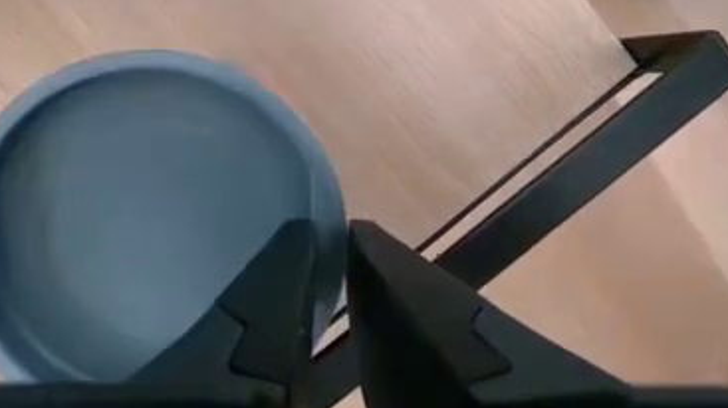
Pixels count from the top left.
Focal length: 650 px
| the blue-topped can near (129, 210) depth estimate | 11.0 centimetres |
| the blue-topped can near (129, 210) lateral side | left |
